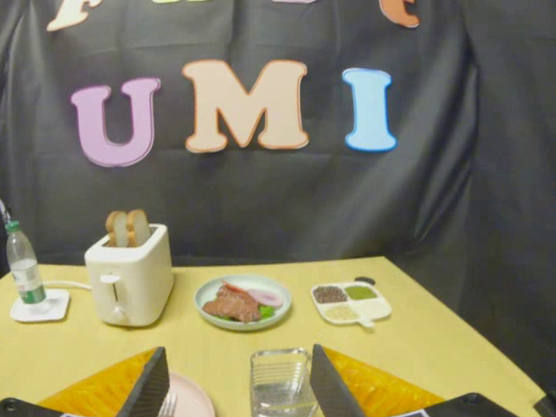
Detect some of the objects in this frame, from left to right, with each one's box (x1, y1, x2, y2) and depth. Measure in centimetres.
1. plastic water bottle: [5, 220, 46, 305]; 49.3 cm
2. white square coaster: [10, 288, 70, 323]; 57.8 cm
3. colorful letter: [71, 78, 160, 167]; 80.7 cm
4. white toaster: [85, 224, 174, 326]; 50.3 cm
5. bread slice: [106, 210, 129, 247]; 57.5 cm
6. bread slice: [127, 209, 150, 247]; 59.5 cm
7. colorful letter: [182, 59, 308, 153]; 78.7 cm
8. plate of food: [195, 274, 292, 331]; 57.4 cm
9. white divided sauce dish: [309, 282, 391, 328]; 56.4 cm
10. colorful letter: [342, 68, 397, 152]; 81.6 cm

